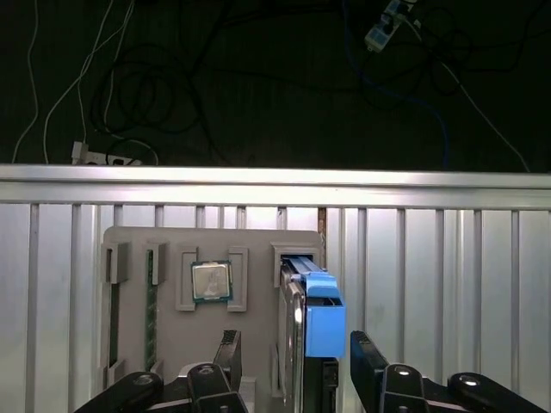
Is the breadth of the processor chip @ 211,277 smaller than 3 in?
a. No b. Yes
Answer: b.
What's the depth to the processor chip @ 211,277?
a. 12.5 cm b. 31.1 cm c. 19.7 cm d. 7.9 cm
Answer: b.
